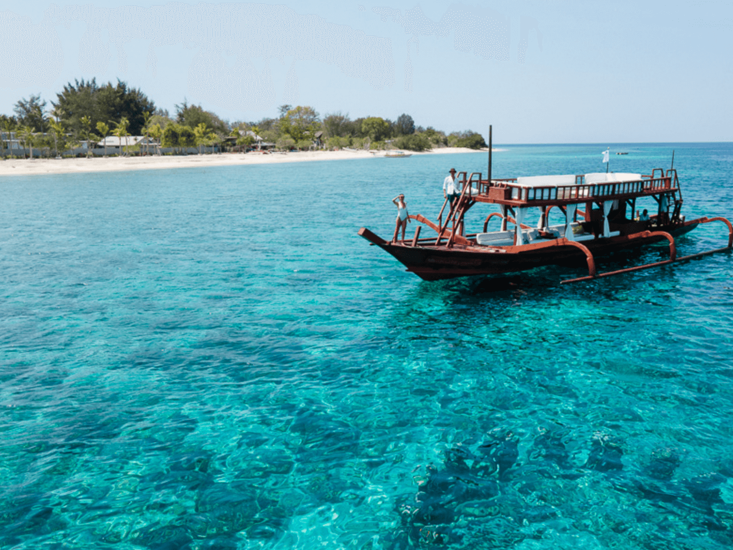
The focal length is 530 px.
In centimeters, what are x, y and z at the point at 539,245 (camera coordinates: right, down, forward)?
(665, -115, 2039)

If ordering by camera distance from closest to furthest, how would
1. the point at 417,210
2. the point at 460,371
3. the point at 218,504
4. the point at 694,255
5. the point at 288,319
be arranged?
the point at 218,504 < the point at 460,371 < the point at 288,319 < the point at 694,255 < the point at 417,210

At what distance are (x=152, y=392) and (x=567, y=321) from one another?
12619mm

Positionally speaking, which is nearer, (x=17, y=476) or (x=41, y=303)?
(x=17, y=476)

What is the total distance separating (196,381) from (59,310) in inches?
347

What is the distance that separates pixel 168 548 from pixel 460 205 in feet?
53.5

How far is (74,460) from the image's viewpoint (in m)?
9.94

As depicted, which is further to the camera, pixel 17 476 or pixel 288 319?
pixel 288 319

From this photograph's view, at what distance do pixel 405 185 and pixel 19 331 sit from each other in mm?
57598

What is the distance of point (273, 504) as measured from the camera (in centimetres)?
878

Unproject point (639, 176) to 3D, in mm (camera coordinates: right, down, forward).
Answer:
(13595, -4913, 26478)

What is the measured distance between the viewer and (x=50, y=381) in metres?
13.2

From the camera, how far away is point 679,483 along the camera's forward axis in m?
9.24

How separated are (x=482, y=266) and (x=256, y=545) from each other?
1428cm

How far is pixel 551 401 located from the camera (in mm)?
11997

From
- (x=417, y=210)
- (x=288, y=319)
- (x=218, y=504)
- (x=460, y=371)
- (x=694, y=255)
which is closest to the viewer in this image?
(x=218, y=504)

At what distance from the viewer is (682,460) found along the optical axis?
32.4 feet

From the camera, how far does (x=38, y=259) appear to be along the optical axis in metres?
26.9

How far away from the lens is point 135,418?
11387 mm

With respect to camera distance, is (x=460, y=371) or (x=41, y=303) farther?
(x=41, y=303)

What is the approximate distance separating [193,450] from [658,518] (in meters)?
8.22

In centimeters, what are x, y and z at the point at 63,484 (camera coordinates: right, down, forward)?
(-532, 369, 925)

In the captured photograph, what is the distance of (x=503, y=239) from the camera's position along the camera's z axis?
22.3 m
